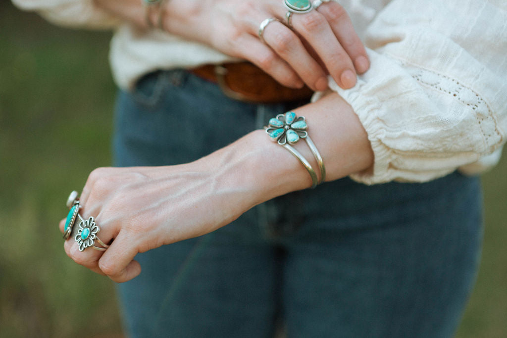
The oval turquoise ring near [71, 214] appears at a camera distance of 42.6 cm.
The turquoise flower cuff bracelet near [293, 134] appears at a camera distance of 41.4 cm.
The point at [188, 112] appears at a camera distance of 54.3 cm.
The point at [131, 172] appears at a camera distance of 41.9 cm.
